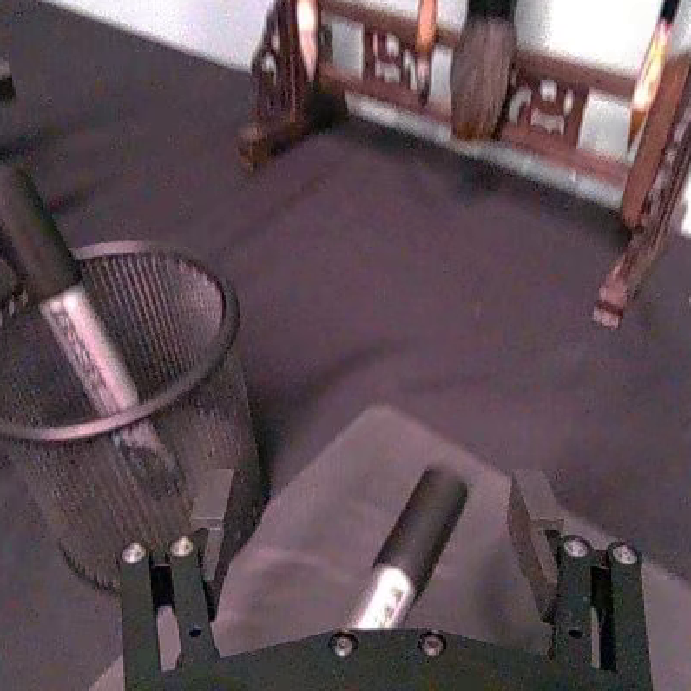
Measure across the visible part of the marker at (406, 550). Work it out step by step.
Physical size ≈ 1.9 cm
Endpoints: (386, 540), (436, 565)
Size in pixels = sqrt((436 - 386)^2 + (565 - 540)^2) = 56 px
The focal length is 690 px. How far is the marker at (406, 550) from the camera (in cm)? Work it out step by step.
Depth = focal length * physical size / size in pixels = 690 * 1.9 / 56 = 23.4 cm
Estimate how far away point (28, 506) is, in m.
0.271
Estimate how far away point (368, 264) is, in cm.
38.2
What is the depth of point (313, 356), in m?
0.330
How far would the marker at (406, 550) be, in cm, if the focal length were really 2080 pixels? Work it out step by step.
Depth = focal length * physical size / size in pixels = 2080 * 1.9 / 56 = 70.6 cm
